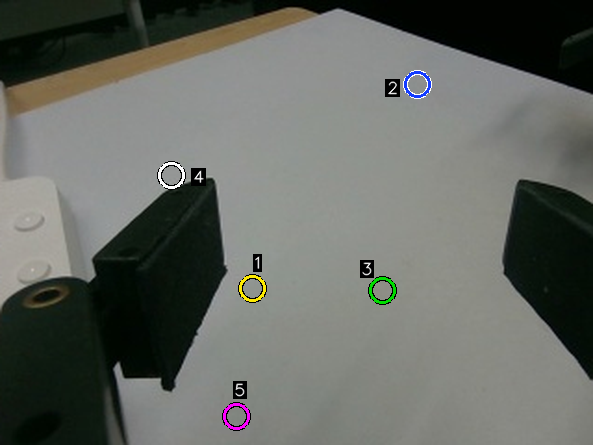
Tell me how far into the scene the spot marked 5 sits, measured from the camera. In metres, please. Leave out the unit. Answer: 0.21
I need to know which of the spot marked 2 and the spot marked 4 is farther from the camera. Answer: spot marked 2
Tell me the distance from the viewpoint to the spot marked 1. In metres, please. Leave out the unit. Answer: 0.26
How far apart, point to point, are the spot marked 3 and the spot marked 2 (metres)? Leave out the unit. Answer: 0.33
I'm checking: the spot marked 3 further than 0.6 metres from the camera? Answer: No
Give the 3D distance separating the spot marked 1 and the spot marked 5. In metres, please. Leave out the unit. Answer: 0.08
